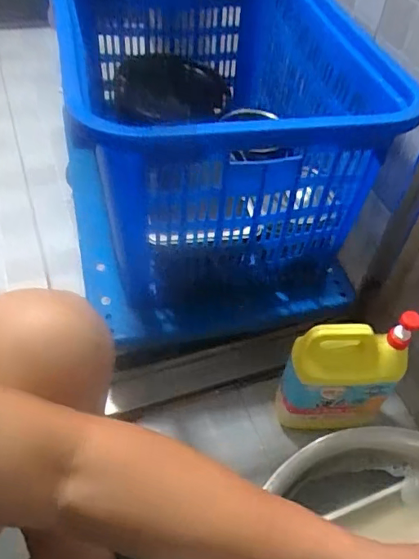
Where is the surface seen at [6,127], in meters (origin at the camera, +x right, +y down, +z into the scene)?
(-0.570, -0.428, 1.493)

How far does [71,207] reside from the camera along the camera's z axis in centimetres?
128.8

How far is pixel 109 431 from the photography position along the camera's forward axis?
390mm

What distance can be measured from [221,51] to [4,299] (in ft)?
3.320

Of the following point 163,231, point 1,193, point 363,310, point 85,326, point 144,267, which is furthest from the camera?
point 1,193

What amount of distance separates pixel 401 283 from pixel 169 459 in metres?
0.607

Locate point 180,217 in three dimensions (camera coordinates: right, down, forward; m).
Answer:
(-0.039, -0.085, 0.711)

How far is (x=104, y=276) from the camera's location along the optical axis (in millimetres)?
901

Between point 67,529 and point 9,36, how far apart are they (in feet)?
6.212

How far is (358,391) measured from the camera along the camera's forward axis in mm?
781

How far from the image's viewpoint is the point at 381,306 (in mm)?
887

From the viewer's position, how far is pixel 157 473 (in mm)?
385

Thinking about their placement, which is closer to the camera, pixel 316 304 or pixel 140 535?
pixel 140 535

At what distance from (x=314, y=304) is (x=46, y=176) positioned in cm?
79.7

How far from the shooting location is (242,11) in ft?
3.737

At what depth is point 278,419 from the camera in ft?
3.020

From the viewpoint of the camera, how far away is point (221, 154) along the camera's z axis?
0.621 meters

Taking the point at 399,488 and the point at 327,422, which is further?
the point at 327,422

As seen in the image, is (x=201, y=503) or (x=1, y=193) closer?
(x=201, y=503)

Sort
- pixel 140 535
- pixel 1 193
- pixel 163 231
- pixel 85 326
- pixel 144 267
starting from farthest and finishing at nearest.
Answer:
pixel 1 193 → pixel 144 267 → pixel 163 231 → pixel 85 326 → pixel 140 535

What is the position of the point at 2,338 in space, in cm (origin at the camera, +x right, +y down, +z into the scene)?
(-17.0, 5.0, 43.0)

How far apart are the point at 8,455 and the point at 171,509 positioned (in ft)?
0.404

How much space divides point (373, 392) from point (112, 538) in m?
0.531
